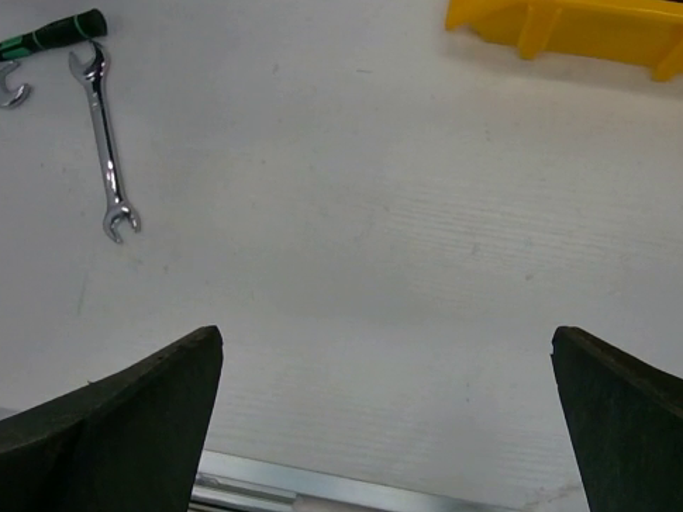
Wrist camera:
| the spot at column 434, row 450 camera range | 350mm |
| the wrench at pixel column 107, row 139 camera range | 406mm |
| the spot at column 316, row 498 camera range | 361mm |
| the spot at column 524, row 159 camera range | 357mm |
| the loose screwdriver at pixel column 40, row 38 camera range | 413mm |
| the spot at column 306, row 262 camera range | 376mm |
